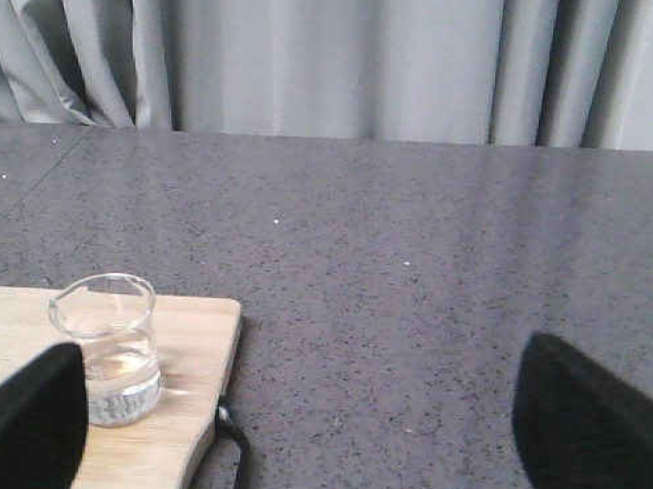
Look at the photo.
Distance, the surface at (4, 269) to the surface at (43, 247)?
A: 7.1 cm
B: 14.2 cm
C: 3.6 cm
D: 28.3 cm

C

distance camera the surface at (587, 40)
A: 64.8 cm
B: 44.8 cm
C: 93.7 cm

A

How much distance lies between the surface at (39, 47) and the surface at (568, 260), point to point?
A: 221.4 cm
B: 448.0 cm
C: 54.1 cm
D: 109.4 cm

C

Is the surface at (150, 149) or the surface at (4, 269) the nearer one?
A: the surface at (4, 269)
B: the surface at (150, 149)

A

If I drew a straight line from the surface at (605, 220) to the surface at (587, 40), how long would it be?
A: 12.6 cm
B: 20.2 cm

B

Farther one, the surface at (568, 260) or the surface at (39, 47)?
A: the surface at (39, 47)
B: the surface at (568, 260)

A

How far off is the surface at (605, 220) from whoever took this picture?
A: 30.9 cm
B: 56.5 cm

B

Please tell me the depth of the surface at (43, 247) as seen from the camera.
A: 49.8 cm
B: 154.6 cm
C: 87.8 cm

A

